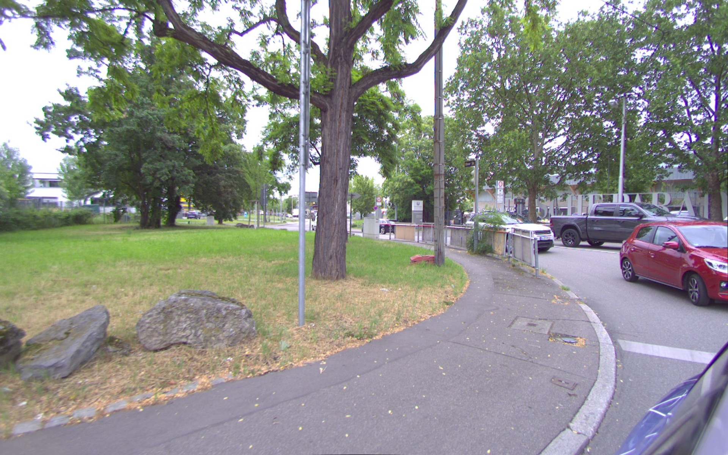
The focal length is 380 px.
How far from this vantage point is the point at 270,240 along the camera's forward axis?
15.9 metres

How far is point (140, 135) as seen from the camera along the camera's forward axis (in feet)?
86.7

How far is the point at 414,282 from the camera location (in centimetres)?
763

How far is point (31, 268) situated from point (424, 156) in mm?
38669

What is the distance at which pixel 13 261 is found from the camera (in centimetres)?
868

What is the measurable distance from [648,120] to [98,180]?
34611 millimetres

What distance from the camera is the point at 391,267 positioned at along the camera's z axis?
932 cm

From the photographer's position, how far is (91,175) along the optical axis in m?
24.1

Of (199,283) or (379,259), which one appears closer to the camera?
(199,283)

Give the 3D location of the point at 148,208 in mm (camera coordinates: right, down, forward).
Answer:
(-15657, -1073, 27982)

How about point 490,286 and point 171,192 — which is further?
point 171,192

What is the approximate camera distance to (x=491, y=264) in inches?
436

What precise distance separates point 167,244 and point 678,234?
48.0 ft

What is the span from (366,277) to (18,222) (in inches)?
958

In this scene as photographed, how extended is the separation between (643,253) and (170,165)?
76.4 feet

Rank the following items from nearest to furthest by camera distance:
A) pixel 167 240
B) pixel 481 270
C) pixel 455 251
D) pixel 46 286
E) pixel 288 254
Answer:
pixel 46 286, pixel 481 270, pixel 288 254, pixel 455 251, pixel 167 240

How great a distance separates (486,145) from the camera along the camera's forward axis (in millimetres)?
34961

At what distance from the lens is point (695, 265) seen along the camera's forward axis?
6940 mm

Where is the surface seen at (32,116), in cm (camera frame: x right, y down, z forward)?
(-1920, -602, 2211)

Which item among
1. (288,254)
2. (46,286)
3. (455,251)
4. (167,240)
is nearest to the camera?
(46,286)

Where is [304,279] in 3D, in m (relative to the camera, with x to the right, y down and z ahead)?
(-1.08, 1.08, 7.46)

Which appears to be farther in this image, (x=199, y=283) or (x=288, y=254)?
(x=288, y=254)

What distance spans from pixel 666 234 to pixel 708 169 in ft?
71.6
